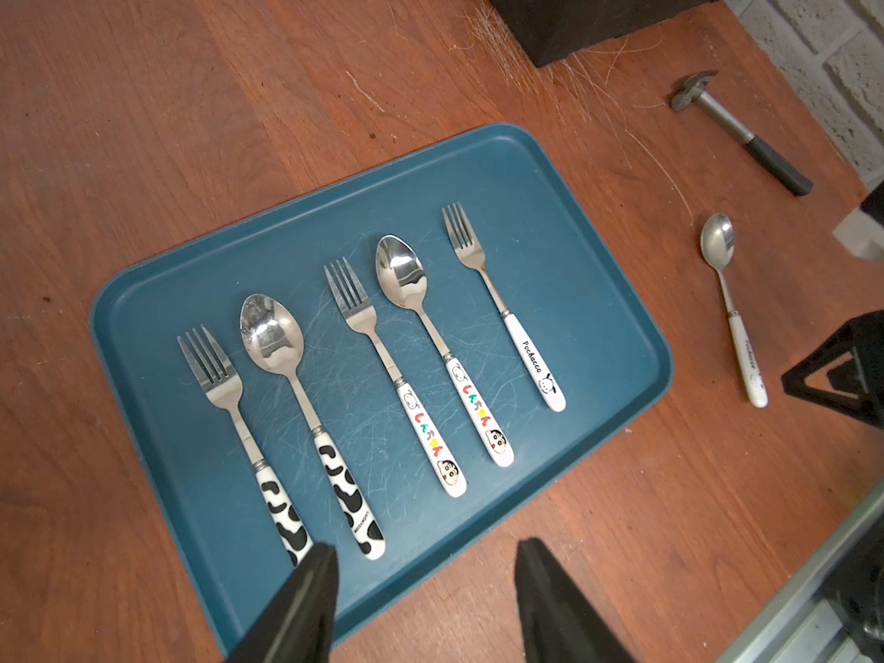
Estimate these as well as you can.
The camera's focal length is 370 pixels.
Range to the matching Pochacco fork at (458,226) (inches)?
It's roughly 12.2 in from the lens.
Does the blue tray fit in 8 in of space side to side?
No.
